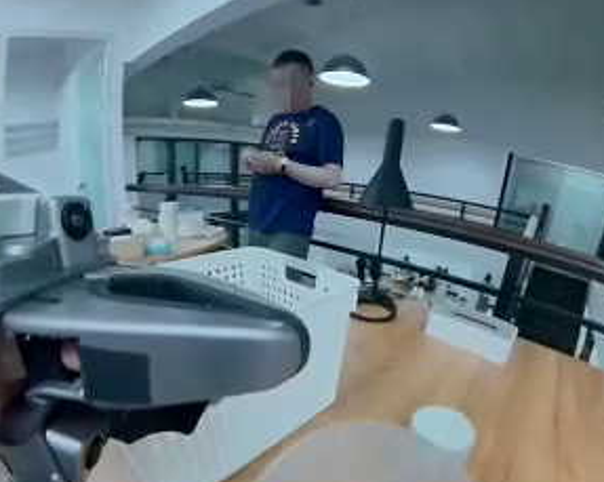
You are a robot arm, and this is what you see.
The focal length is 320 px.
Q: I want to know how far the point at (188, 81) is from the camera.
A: 586.3 cm, roughly.
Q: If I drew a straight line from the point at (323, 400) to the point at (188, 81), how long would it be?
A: My estimate is 663.3 cm.
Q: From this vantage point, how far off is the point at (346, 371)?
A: 56.0 cm, roughly.
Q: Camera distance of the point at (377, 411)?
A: 44.6 cm.
